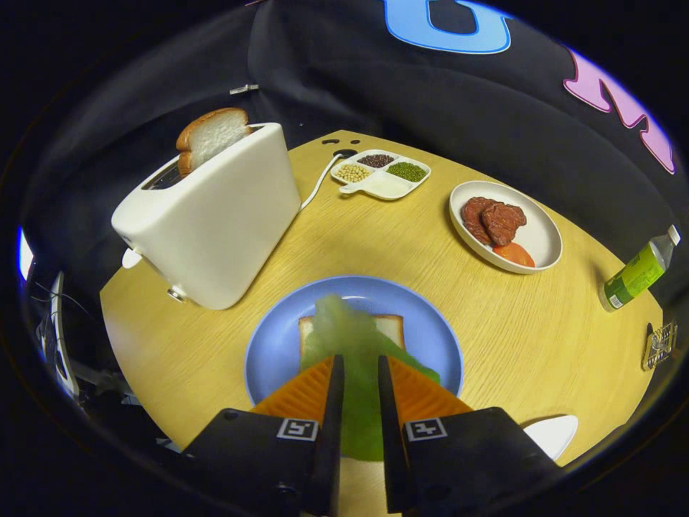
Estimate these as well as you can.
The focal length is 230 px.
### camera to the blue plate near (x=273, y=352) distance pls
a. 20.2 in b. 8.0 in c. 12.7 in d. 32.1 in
b. 8.0 in

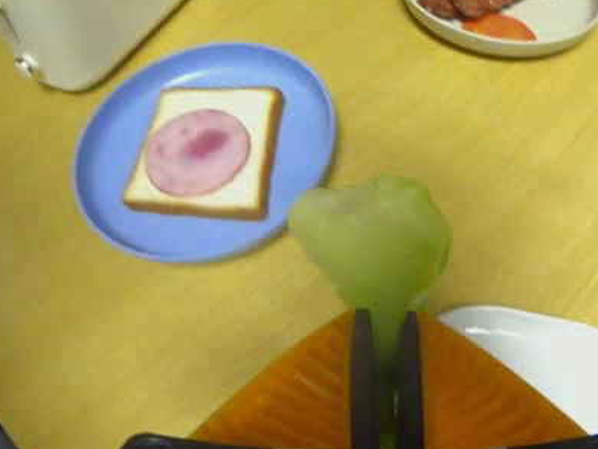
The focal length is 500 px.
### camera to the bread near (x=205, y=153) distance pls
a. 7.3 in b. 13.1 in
b. 13.1 in

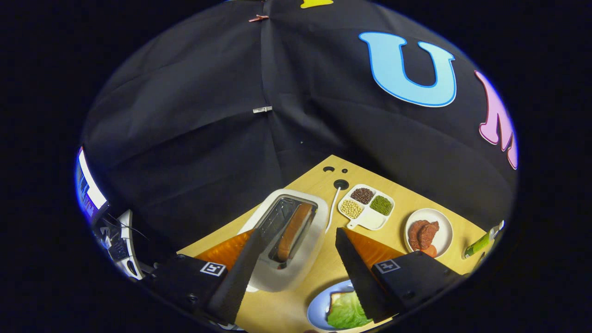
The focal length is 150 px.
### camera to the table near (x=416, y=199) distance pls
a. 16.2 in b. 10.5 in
a. 16.2 in

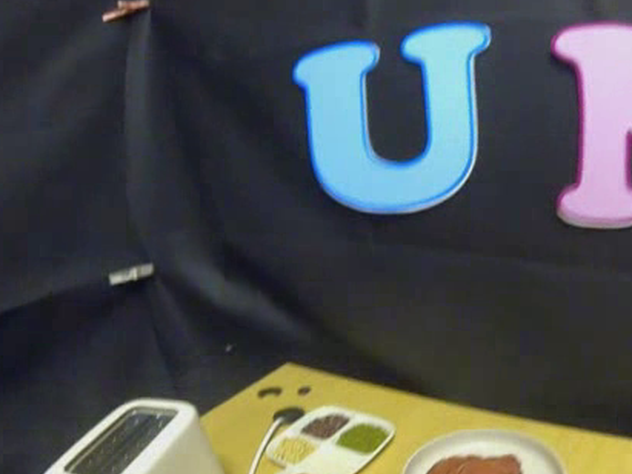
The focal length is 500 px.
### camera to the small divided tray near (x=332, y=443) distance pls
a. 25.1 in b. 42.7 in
a. 25.1 in

